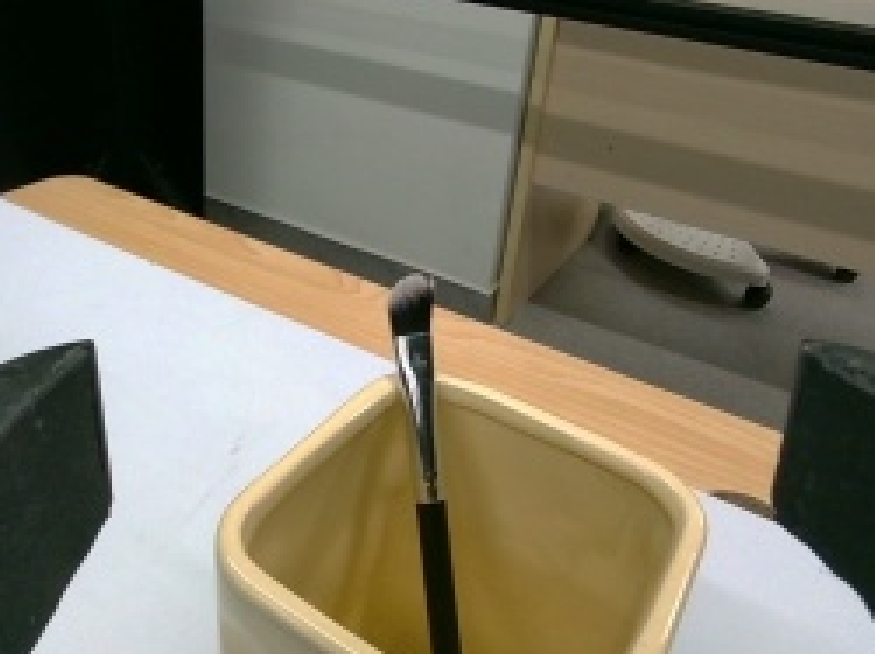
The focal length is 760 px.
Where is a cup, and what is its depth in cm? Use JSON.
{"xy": [575, 522], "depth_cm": 18.4}
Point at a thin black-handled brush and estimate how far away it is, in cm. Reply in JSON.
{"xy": [411, 299], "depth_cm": 18.3}
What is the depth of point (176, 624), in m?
0.249
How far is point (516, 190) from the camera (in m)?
1.428
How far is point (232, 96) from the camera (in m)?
1.720
